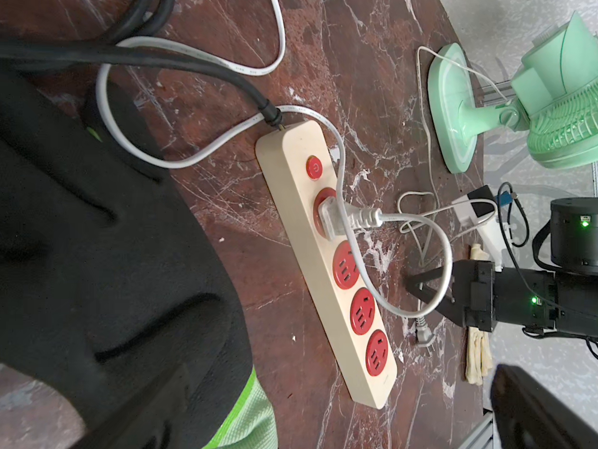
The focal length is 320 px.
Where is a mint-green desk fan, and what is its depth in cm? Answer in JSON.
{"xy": [589, 104], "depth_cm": 43.2}
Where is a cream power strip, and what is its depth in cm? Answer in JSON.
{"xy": [292, 153], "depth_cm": 21.9}
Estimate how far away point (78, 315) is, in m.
0.13
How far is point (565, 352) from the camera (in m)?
0.67
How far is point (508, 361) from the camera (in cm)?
72.2
